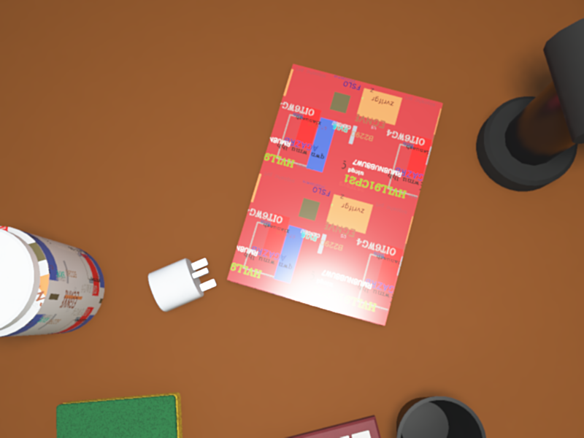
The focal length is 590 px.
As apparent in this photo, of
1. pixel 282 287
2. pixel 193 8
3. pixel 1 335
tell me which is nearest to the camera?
pixel 1 335

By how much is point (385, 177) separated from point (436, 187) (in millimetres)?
62

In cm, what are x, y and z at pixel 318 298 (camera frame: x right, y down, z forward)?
(2.5, 7.4, 55.1)

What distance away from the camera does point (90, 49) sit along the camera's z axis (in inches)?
24.80

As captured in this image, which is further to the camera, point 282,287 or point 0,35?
point 0,35

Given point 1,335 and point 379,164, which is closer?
point 1,335

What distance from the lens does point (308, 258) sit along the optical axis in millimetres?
557

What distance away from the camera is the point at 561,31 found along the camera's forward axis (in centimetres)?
41.1

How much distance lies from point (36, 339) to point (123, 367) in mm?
92

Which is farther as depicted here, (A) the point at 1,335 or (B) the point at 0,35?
(B) the point at 0,35

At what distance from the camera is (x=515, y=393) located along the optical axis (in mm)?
560

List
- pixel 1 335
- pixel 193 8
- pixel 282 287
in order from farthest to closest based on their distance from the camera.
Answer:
pixel 193 8 > pixel 282 287 > pixel 1 335

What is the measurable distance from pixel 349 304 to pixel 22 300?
0.907 feet

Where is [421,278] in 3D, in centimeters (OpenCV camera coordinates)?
(12.7, 5.8, 58.0)

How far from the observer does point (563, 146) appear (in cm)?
49.7

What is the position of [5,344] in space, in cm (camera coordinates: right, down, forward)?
(-28.1, 12.3, 58.1)

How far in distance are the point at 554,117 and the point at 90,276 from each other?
42.1 cm

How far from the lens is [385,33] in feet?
2.046

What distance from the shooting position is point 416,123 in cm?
57.6

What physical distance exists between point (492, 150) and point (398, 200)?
0.100m

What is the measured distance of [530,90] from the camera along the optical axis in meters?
0.609

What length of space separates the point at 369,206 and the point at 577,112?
207 mm

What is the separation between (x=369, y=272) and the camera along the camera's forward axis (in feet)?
1.816
